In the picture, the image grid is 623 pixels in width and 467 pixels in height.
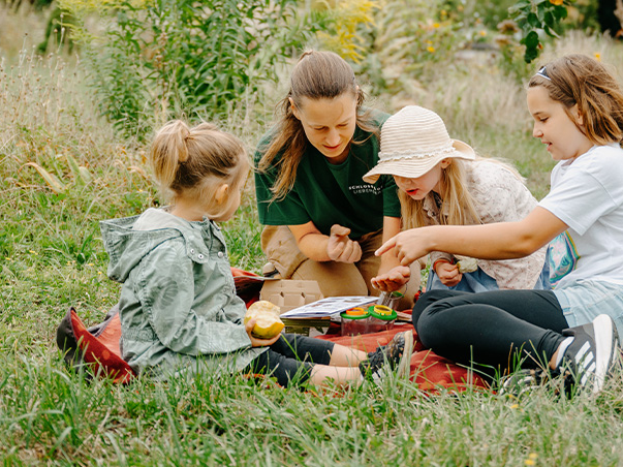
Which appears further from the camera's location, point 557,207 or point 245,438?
point 557,207

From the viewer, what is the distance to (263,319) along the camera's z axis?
257cm

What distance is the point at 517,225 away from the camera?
97.5 inches

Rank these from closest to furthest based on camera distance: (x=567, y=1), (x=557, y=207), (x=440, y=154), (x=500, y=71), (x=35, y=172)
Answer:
(x=557, y=207) < (x=440, y=154) < (x=567, y=1) < (x=35, y=172) < (x=500, y=71)

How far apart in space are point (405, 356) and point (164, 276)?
2.58 feet

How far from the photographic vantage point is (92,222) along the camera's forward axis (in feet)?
14.8

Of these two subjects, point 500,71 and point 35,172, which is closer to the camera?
point 35,172

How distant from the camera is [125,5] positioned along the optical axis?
5.37 m

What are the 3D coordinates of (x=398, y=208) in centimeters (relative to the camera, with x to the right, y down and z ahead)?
(38, -11, 335)

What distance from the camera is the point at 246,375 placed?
8.15ft

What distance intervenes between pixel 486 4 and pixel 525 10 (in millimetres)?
15274

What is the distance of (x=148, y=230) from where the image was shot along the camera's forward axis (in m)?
2.49

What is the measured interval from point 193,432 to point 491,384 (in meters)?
0.98

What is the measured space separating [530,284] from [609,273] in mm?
615

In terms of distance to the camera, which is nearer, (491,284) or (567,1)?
(491,284)

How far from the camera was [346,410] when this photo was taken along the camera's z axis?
2.15 m

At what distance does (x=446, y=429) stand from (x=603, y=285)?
2.91ft

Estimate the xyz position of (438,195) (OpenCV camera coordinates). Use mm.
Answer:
(531, -157, 3173)

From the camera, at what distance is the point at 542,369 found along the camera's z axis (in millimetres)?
2284

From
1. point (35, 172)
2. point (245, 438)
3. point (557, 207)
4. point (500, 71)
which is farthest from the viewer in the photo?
point (500, 71)

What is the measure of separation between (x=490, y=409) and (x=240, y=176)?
1171 millimetres

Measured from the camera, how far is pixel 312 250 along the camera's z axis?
357 centimetres

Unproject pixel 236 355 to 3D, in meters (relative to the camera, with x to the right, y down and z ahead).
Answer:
(-0.24, 0.39, 2.48)
